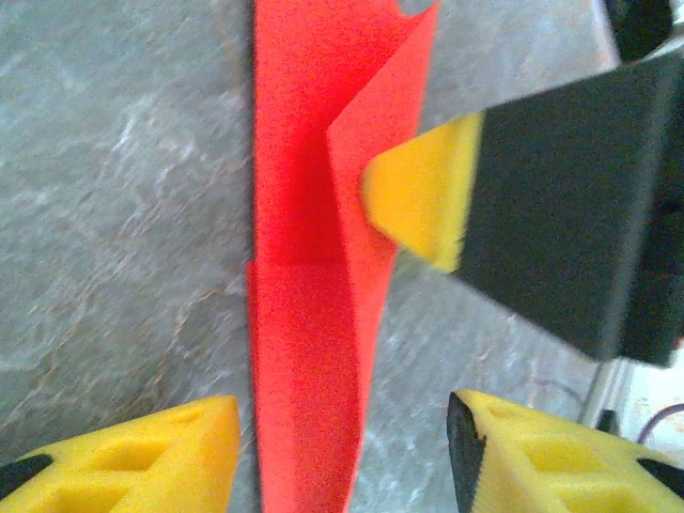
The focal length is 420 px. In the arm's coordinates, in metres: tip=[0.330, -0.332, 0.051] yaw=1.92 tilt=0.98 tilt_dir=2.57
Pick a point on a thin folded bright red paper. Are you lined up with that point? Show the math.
Thin folded bright red paper: at (305, 353)
Going straight down, the gripper lands at: (254, 392)
Offset right in the image ≈ 0.017 m
Offset up in the image ≈ 0.009 m
Image right, in the arm's axes = (cos(yaw), sin(yaw)) = (cos(1.92), sin(1.92)) = (-0.342, 0.940)
Image up, in the arm's axes = (-sin(yaw), cos(yaw)) = (-0.940, -0.342)
Move = offset right × image right + offset up × image up = 0.017 × (-0.342, 0.940) + 0.009 × (-0.940, -0.342) = (-0.014, 0.013) m
New position = tip + move = (0.330, -0.332) + (-0.014, 0.013) = (0.316, -0.319) m
Distance to move = √((-0.014)² + 0.013²) = 0.019 m
Lined up (within 0.02 m)? 0.019 < 0.02, so yes
